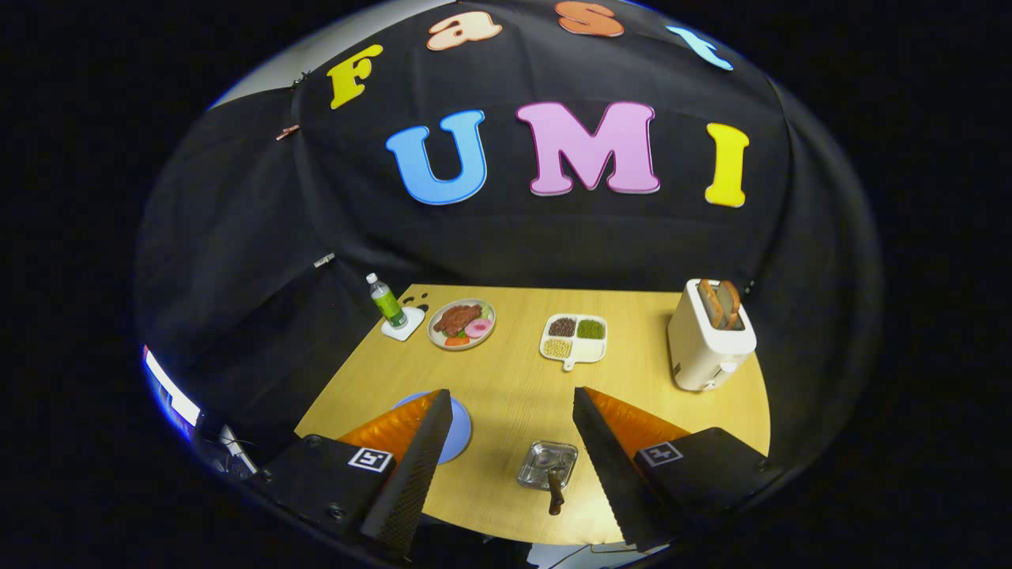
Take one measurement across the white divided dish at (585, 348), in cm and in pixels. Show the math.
True span ≈ 16.0 cm
Edge pixels: (539, 342), (606, 342)
Span in the image = 606 - 539 = 67 px
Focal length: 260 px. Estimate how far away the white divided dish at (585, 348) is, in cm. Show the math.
Distance = focal length * true span / span in the image = 260 * 16.0 / 67 = 62.1 cm
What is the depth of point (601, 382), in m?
0.490
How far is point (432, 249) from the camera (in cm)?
86.5
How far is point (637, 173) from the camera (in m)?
0.553
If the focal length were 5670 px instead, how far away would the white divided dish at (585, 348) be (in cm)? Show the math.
Distance = focal length * true span / span in the image = 5670 * 16.0 / 67 = 1354.0 cm
